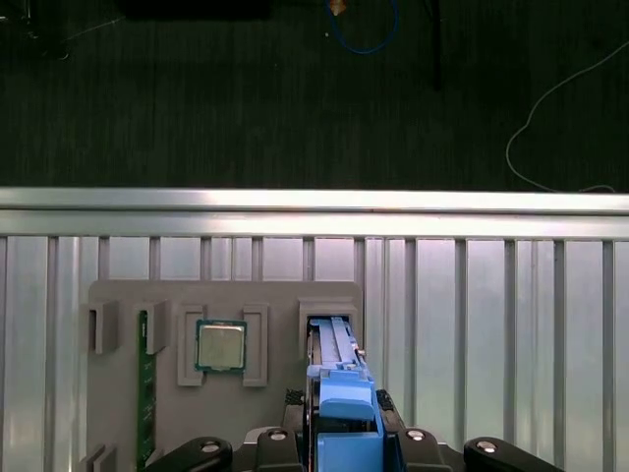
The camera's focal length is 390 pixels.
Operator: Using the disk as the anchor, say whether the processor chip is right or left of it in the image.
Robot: left
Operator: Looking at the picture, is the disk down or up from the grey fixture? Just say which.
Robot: down
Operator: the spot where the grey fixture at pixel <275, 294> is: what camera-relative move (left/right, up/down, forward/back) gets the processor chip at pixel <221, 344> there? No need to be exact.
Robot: 38 mm right, then 34 mm up, then 14 mm forward
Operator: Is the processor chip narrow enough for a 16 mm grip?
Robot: no
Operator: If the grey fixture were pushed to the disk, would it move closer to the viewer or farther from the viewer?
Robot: closer
